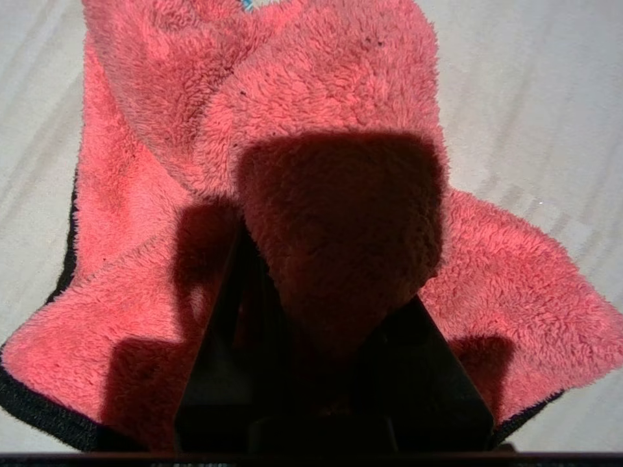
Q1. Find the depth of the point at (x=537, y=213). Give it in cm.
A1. Its depth is about 14.9 cm.

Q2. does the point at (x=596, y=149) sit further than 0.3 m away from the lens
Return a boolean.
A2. false

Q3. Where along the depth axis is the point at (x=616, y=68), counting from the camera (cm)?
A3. I'd say 14.8 cm.

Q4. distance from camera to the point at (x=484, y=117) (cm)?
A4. 14.5 cm.

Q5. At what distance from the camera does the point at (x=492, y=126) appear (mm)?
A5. Roughly 146 mm from the viewpoint.

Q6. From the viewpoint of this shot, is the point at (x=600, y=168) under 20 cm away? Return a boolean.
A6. true

